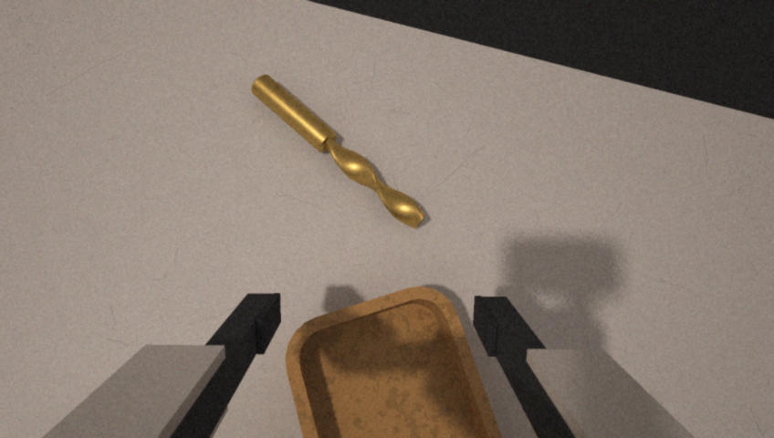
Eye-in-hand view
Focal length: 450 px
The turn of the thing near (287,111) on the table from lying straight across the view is 41°.
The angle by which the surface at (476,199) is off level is 0°.
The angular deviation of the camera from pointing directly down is 20°.
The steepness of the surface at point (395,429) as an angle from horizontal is 0°.
